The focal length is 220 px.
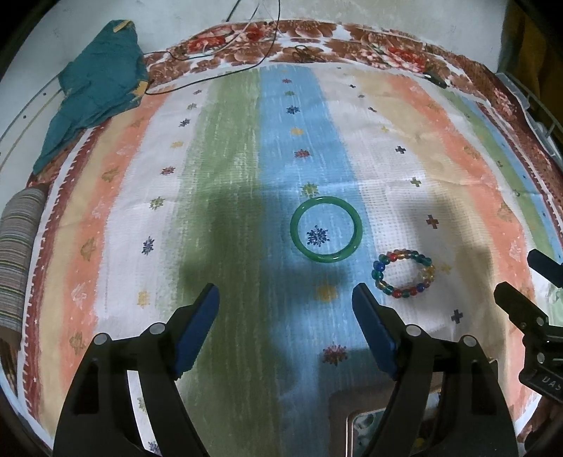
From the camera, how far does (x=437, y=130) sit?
0.30 m

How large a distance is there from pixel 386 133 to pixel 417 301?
25.1 centimetres

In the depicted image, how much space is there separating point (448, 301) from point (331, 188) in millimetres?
187

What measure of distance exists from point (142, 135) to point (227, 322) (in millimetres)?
367

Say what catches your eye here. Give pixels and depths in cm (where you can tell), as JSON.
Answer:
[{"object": "striped cloth", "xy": [225, 183], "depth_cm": 25.2}, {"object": "teal cloth", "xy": [94, 84]}, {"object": "green bangle", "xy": [326, 229]}]

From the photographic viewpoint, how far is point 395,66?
0.45 meters

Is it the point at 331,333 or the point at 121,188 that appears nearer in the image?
the point at 331,333

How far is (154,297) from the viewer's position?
0.602ft

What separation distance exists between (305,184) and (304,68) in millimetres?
376

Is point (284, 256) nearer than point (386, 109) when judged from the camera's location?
Yes

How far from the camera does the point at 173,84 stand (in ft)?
1.35

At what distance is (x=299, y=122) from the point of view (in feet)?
0.99

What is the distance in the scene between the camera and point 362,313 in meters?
0.10

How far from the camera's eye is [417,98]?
1.185ft

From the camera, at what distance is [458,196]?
0.23 meters

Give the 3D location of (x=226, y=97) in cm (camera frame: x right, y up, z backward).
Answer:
(-11.4, 25.7, -34.7)

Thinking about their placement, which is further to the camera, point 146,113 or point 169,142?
point 146,113

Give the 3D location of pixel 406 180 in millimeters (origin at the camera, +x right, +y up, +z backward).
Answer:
(158, 67, -244)
